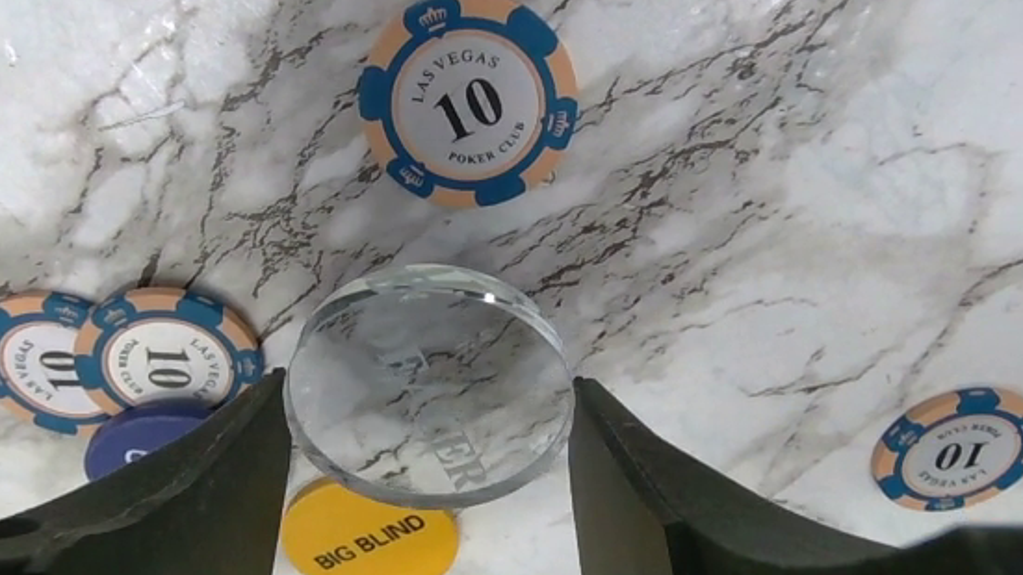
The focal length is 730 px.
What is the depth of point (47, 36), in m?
0.13
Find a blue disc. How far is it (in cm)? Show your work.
Pixel: (132, 434)
Edges: (84, 458), (198, 403)
Span in pixels = sqrt((198 - 84)**2 + (458 - 403)**2) = 127 px
True span ~ 3.1 cm
Depth = focal length * true span / span in pixels = 730 * 3.1 / 127 = 17.8 cm
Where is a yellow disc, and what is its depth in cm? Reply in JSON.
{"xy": [359, 546], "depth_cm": 19.7}
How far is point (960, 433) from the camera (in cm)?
17.7
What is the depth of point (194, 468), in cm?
9.5
